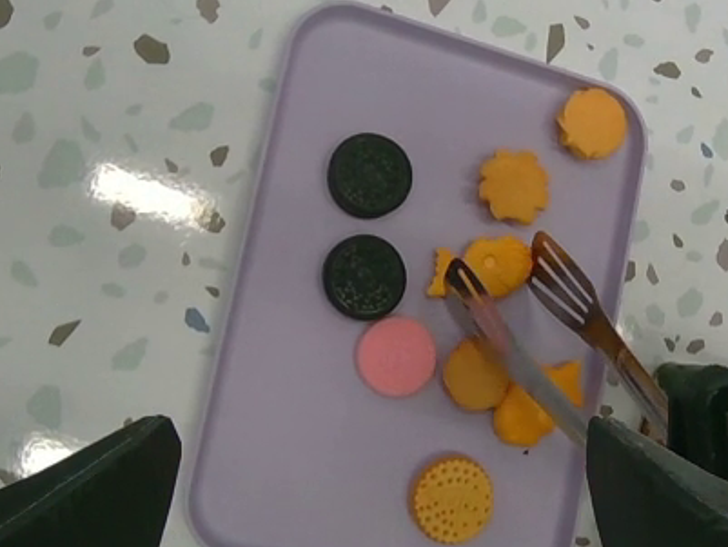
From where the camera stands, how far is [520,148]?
0.416m

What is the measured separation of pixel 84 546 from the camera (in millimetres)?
105

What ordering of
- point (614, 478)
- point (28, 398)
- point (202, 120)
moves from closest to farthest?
point (614, 478) < point (28, 398) < point (202, 120)

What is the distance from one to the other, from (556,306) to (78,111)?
275 millimetres

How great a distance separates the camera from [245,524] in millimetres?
374

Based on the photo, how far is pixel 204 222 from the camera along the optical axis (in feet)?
1.263

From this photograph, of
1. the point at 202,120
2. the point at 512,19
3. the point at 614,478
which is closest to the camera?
the point at 614,478

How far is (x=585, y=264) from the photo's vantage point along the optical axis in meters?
0.418

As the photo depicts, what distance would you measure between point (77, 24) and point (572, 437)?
1.125 ft

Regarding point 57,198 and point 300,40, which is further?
point 300,40

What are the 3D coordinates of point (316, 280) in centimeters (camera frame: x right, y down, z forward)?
(-2.5, 0.4, 38.9)

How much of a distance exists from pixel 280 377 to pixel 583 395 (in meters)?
0.178

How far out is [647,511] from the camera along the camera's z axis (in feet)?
0.345

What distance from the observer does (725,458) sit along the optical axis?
206 millimetres

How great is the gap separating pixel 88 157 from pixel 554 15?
0.280 meters

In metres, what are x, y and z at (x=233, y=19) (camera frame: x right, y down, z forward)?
(-0.070, -0.137, 0.397)

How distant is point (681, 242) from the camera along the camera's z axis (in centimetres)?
43.4

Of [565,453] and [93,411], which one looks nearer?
[93,411]

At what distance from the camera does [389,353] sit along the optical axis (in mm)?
387

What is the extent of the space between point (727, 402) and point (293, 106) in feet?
0.900

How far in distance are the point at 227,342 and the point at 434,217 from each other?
0.438ft

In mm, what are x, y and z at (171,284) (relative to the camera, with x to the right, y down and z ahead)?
(-100, 6, 380)

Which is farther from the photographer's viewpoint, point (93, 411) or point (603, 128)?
point (603, 128)
